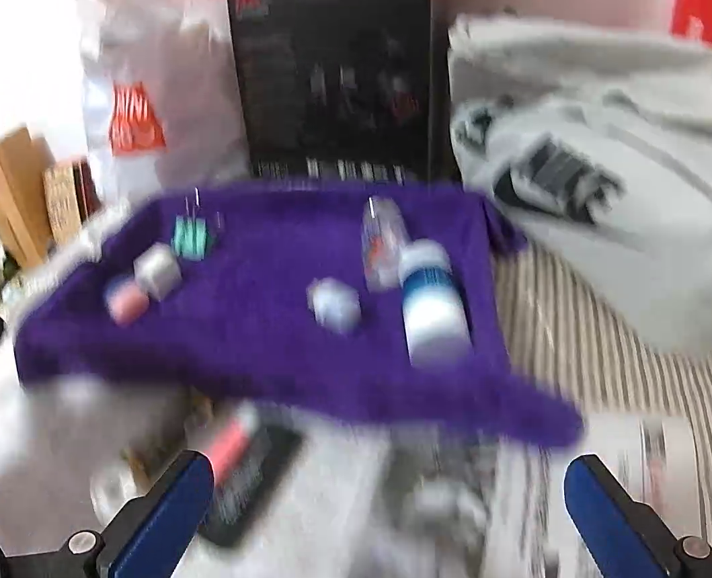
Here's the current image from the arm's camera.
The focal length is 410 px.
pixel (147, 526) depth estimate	7 centimeters.
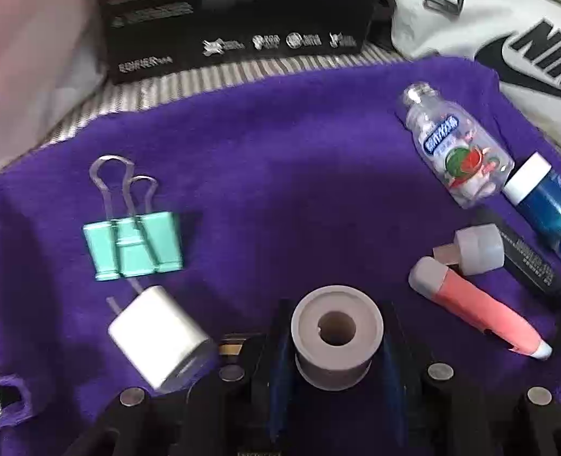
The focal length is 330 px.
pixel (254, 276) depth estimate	14 centimeters.
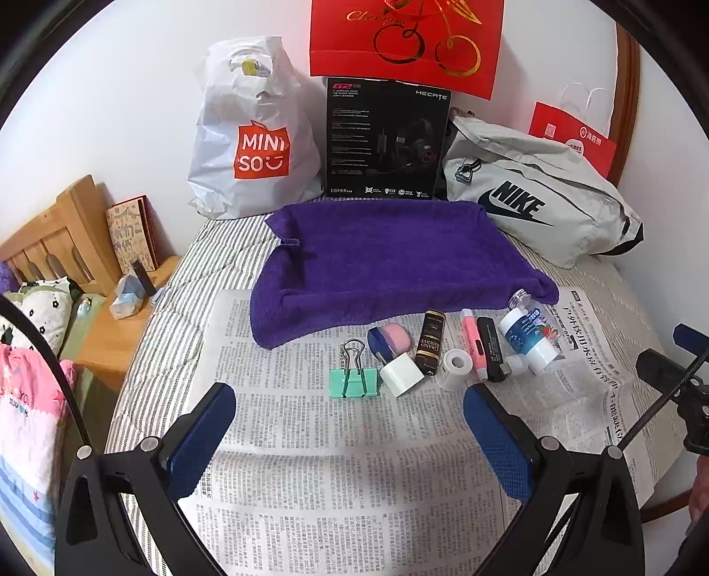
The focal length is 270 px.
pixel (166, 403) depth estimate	21 centimeters.
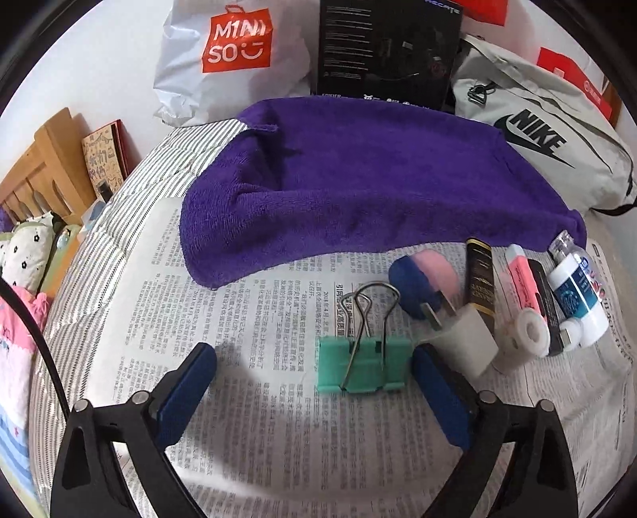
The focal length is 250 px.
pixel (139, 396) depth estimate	6 centimeters.
